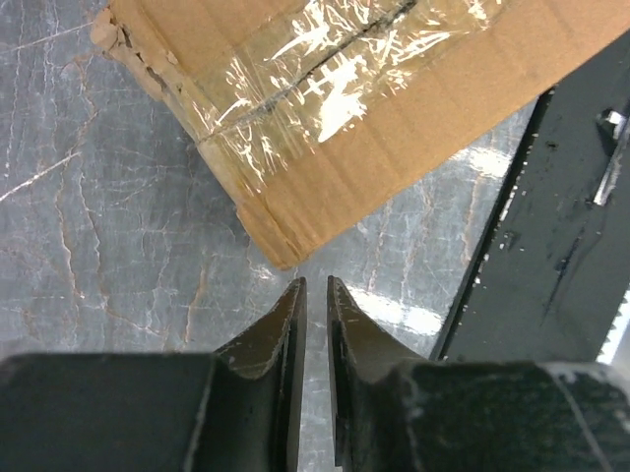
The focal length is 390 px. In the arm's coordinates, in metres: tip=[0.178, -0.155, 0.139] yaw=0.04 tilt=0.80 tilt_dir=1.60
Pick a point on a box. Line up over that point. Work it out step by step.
Box: at (318, 105)
Spot straight below the gripper: (316, 248)
Offset right in the picture ≈ 0.001 m
Offset up in the picture ≈ 0.067 m
Picture right, in the arm's axes = (cos(yaw), sin(yaw)) = (cos(0.04), sin(0.04)) = (0.999, 0.040)
Picture up, in the arm's axes = (-sin(yaw), cos(yaw)) = (-0.040, 0.999)
Move = offset right × picture right + offset up × picture up = 0.001 × (0.999, 0.040) + 0.067 × (-0.040, 0.999) = (-0.002, 0.067) m
New position = tip + move = (0.178, -0.155) + (-0.002, 0.067) = (0.176, -0.088) m
Distance to move = √((-0.002)² + 0.067²) = 0.067 m
Lined up already (within 0.02 m)? 0.067 ≥ 0.02, so no
